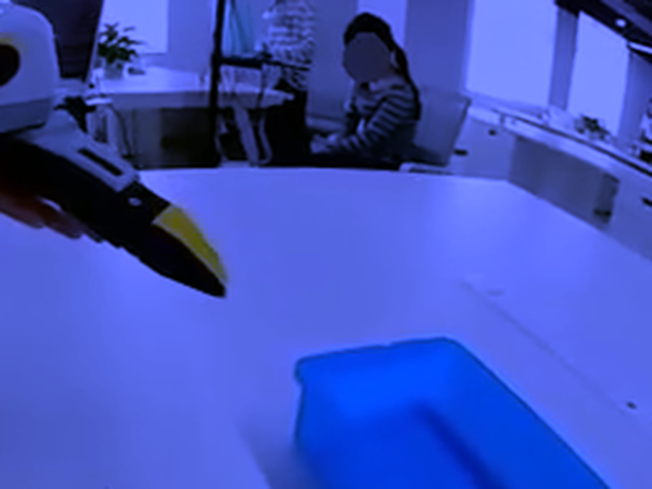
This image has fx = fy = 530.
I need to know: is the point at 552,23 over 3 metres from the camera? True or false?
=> true
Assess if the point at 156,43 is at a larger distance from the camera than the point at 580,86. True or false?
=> false
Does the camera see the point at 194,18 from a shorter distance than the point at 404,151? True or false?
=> false
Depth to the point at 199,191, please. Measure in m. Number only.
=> 0.73
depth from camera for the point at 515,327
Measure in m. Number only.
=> 0.50
